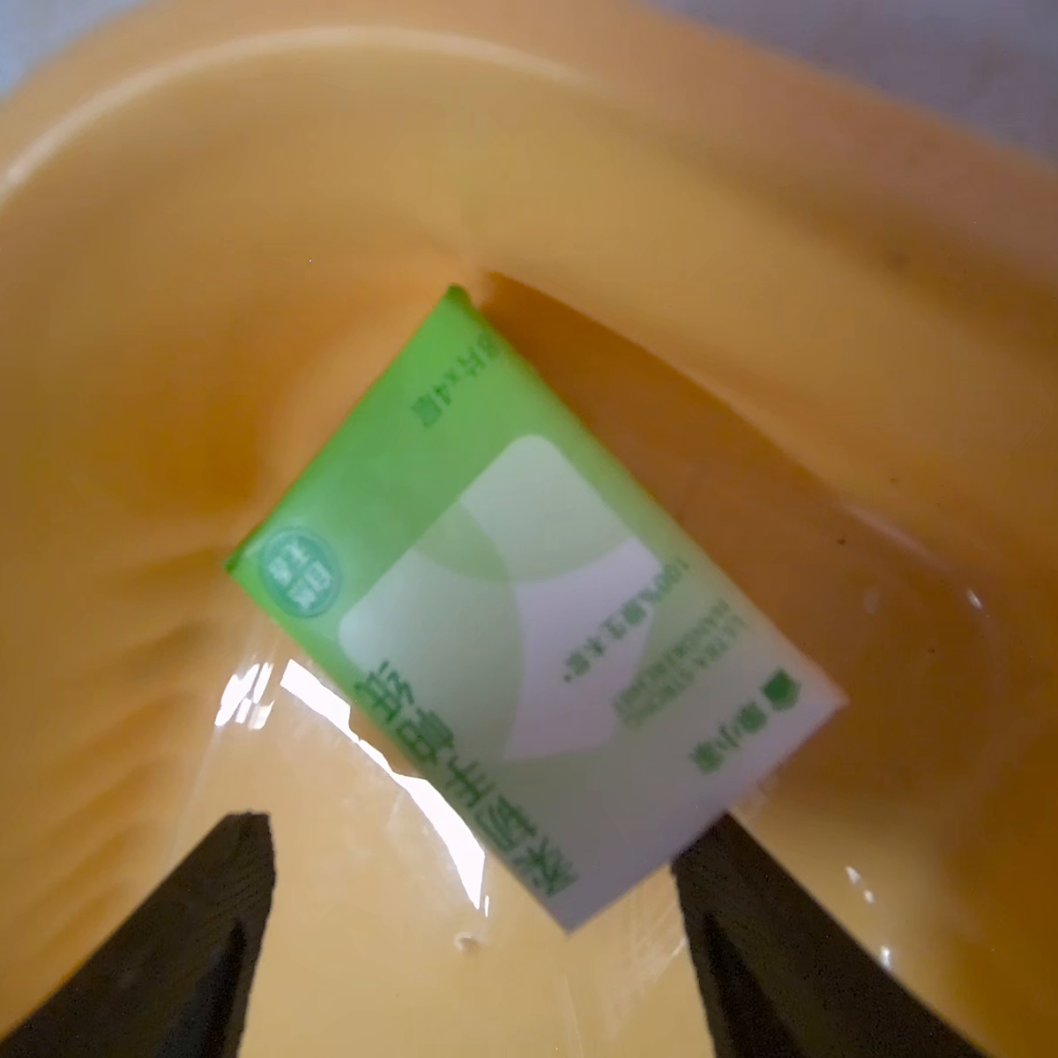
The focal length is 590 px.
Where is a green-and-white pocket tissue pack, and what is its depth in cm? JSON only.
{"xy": [516, 663], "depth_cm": 7.9}
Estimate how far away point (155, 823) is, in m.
0.12
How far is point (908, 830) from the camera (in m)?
0.11
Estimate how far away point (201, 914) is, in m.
0.08
